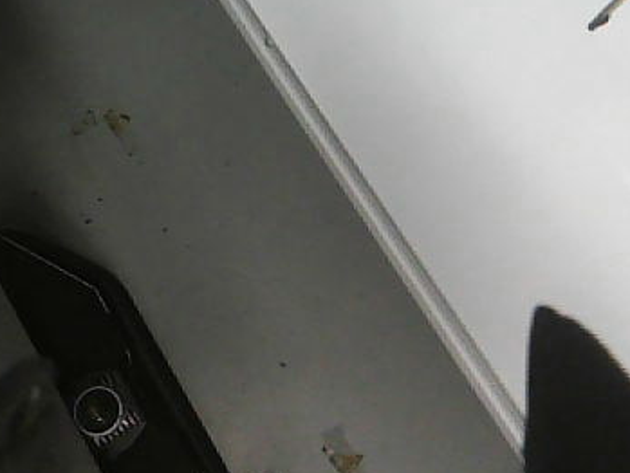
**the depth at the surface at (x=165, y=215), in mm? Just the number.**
1163

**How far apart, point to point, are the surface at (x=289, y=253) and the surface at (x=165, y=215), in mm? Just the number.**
172

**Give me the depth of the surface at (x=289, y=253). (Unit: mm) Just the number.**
1152

